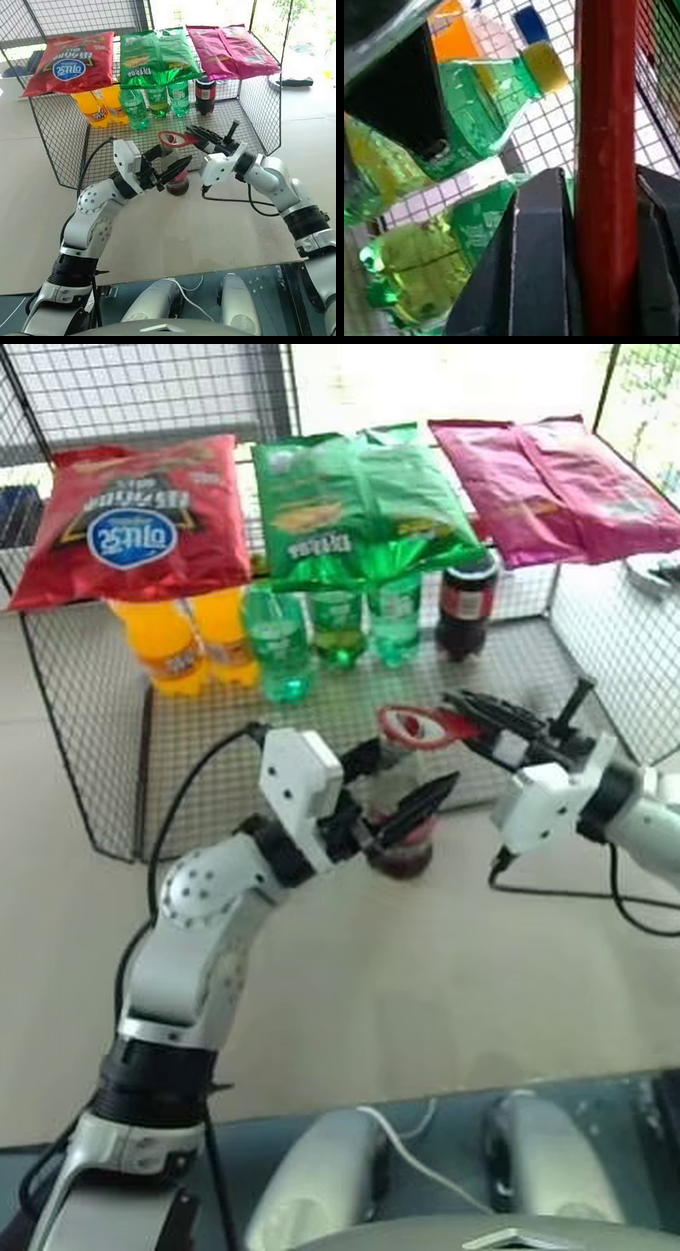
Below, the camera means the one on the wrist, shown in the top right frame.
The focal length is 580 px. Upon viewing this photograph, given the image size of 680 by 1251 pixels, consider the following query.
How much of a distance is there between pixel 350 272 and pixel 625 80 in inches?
11.40

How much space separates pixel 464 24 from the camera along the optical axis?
1.229ft

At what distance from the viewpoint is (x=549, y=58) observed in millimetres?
322

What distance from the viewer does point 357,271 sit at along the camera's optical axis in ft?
1.10

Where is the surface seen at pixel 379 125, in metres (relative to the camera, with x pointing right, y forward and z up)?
(-0.031, 0.134, 0.010)

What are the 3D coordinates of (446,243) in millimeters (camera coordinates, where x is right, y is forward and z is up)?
(-37, 334, -43)

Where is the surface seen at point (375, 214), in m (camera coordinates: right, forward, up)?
(-0.077, 0.329, -0.026)

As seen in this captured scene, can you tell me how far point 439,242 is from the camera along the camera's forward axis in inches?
13.23

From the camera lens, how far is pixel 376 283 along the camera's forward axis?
340 mm

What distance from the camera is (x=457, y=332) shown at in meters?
0.07

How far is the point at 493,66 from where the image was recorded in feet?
1.07

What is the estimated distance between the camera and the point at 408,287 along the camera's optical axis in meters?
0.33

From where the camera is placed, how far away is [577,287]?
6.9 centimetres
